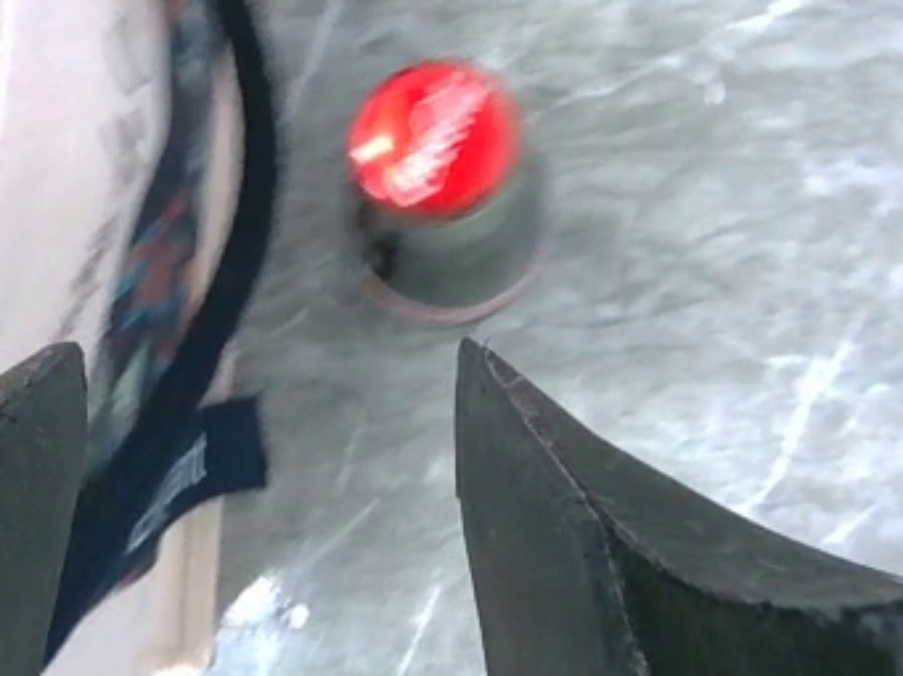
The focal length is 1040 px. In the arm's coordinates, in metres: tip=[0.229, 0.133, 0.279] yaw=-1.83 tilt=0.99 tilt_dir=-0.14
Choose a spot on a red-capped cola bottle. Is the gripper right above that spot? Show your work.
Red-capped cola bottle: pixel (435, 155)
Going straight down, the gripper lands at: (411, 358)
Error right in the image ≈ 0.023 m
Error up in the image ≈ 0.036 m
Image right, in the arm's axes = (cos(yaw), sin(yaw)) = (cos(-1.83), sin(-1.83)) = (-0.256, -0.967)
Image up, in the arm's axes = (-sin(yaw), cos(yaw)) = (0.967, -0.256)
Move = error right * image right + error up * image up = 0.023 * (-0.256, -0.967) + 0.036 * (0.967, -0.256) = (0.029, -0.031) m
Goal = tip + move = (0.229, 0.133) + (0.029, -0.031) = (0.258, 0.102) m
Length of the move = sqrt(0.029^2 + (-0.031)^2) = 0.042 m
Lined up (within 0.02 m)? 0.042 >= 0.02, so no
